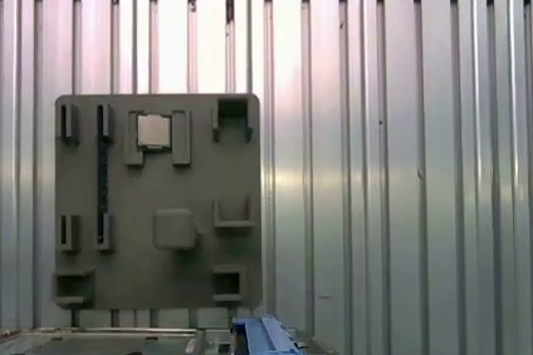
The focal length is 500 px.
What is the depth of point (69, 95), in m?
0.507
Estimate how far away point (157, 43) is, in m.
0.521
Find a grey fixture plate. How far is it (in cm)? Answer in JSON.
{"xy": [155, 228], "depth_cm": 36.9}
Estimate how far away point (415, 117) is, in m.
0.527
